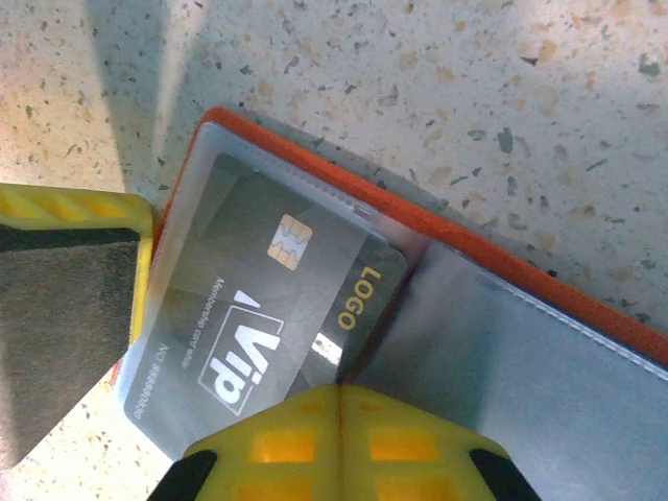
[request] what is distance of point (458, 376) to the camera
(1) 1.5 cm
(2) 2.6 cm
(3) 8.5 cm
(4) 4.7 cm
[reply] (3) 8.5 cm
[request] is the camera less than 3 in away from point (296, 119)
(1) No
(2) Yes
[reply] (1) No
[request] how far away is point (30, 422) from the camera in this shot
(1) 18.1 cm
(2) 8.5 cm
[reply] (2) 8.5 cm
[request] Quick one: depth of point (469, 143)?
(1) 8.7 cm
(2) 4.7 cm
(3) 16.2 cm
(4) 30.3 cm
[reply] (1) 8.7 cm
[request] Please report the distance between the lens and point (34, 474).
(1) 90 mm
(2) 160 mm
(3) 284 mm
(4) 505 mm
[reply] (2) 160 mm
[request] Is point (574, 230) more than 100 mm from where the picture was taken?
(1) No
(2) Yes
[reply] (1) No
